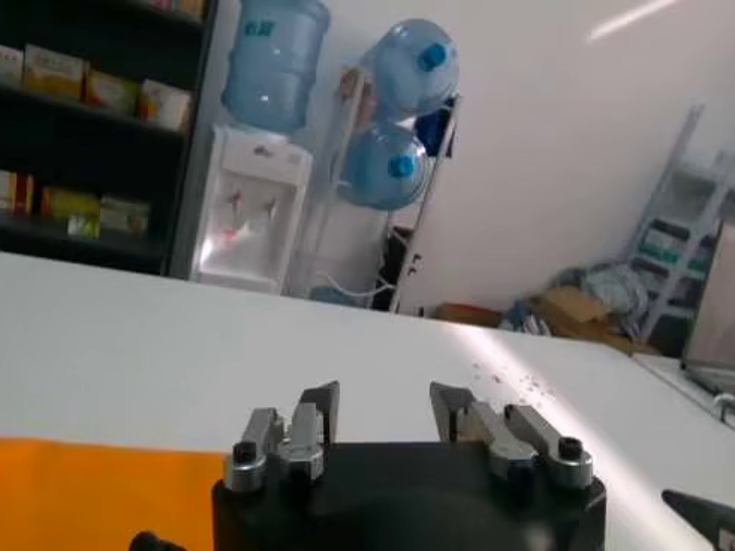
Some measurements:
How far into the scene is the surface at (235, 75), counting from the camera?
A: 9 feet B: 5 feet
B
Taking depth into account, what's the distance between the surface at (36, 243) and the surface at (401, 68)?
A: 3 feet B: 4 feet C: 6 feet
B
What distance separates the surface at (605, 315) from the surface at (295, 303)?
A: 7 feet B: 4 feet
A
